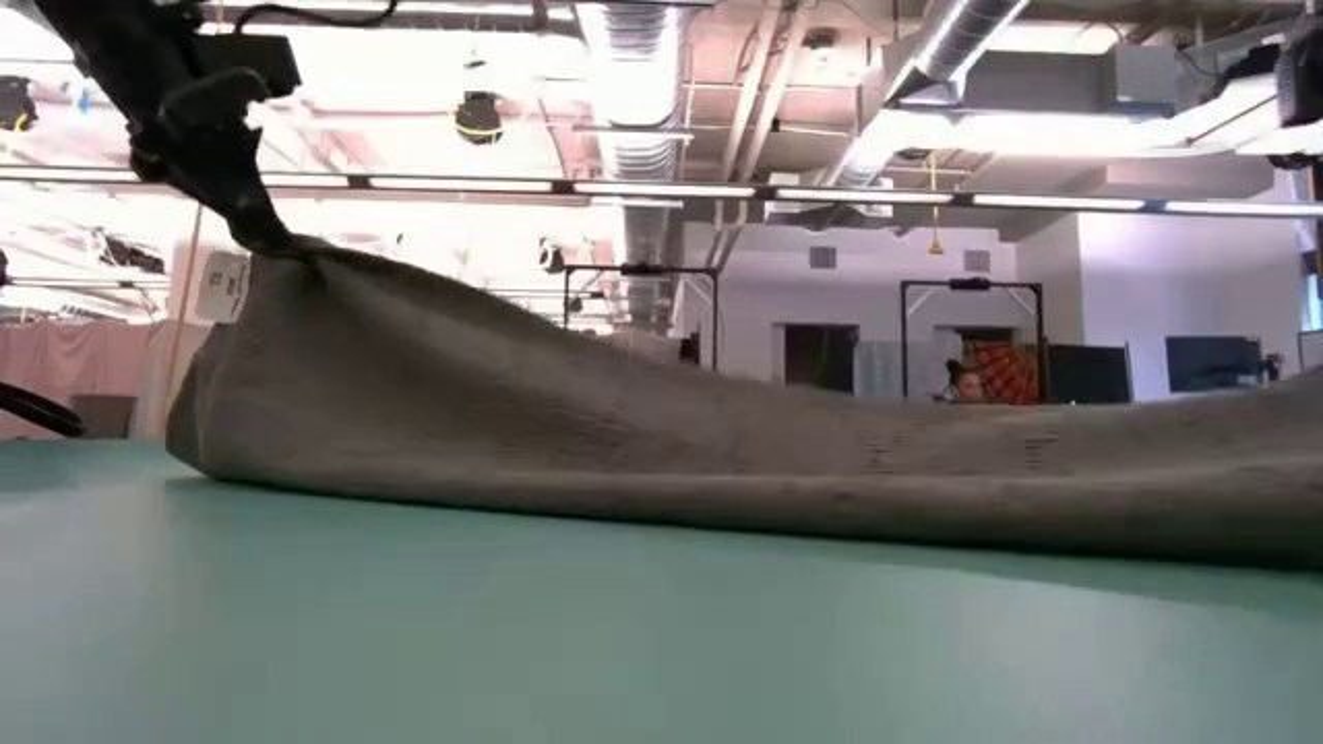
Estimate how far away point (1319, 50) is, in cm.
27.5
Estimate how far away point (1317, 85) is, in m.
0.284
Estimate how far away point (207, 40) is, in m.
0.431
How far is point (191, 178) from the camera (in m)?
0.430
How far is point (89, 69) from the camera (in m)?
0.410
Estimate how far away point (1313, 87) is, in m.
0.285
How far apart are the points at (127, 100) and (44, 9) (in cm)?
5.9
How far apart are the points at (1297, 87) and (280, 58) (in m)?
0.566
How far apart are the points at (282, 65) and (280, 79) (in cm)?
1.3
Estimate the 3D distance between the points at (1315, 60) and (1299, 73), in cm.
1.4
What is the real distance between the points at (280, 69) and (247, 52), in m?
0.020
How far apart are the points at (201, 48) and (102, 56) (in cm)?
5.2
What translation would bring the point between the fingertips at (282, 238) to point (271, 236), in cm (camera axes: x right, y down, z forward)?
-0.2, 0.0, -0.9
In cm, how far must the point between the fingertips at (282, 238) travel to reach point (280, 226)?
1.0
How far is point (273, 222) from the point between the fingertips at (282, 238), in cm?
1.4
